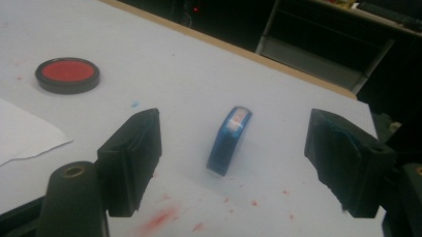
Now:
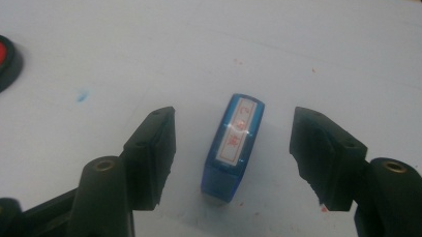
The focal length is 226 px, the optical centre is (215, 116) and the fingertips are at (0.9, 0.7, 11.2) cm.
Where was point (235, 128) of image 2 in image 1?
[233, 121]
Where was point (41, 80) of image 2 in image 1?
[110, 91]
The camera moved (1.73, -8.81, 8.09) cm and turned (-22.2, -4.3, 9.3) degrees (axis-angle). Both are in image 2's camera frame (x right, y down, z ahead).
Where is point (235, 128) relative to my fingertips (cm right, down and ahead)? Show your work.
In image 1: (233, 121)
Lens distortion: small
Without the rotation = (233, 121) rotated by (22.2, 4.3, -9.3) degrees = (245, 25)
Disparity in y = 25 - 128 = -103 px
Pixels from centre = 25 - 116 = -91 px
Depth = (focal length * move down - pixels from centre * move ahead) / disparity = (226 * (-8.81) - (-91) * 8.09) / (-103) = (-1991.06 - (-736.19)) / (-103) = -1254.87 / (-103) = 12.2 cm
Right of the camera = (x - centre x) * depth / focal length = (235 - 215) * 12.2 / 226 = 1.1 cm
Down from the camera = (y - centre y) * depth / focal length = (128 - 116) * 12.2 / 226 = 0.6 cm
From the fingertips = (right, down, depth) - fingertips = (1.1, 0.6, 12.2) - (0.9, 0.7, 11.2) = (0.2, -0.1, 1.0) cm
If I closed now, would that point be between the fingertips? maybe
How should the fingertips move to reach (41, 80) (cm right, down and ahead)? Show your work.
In image 1: (110, 91)
Lens distortion: small
Without the rotation = (110, 91) rotated by (22.2, 4.3, -9.3) degrees = (109, 15)
Disparity in x = 109 - 41 = 68 px
Pixels from centre = 109 - 215 = -106 px
Depth = (focal length * move right - pixels from centre * move ahead) / disparity = (226 * 1.73 - (-106) * 8.09) / 68 = (390.98 - (-857.54)) / 68 = 1248.52 / 68 = 18.4 cm
Right of the camera ~ -14.3 cm
Down from the camera ~ -3.0 cm
From the fingertips = (right, down, depth) - fingertips = (-14.3, -3.0, 18.4) - (0.9, 0.7, 11.2) = (-15.2, -3.7, 7.2) cm
If I closed now, would that point be between the fingertips? no
